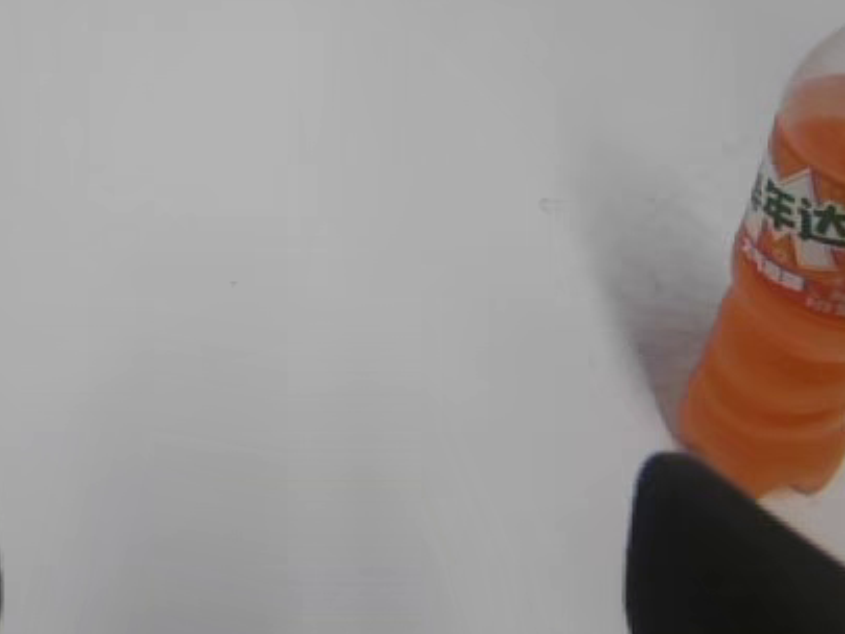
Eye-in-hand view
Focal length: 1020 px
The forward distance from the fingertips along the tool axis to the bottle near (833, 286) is 21.0 centimetres.
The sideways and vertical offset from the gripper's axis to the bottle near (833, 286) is 17.3 centimetres to the right and 6.2 centimetres down.
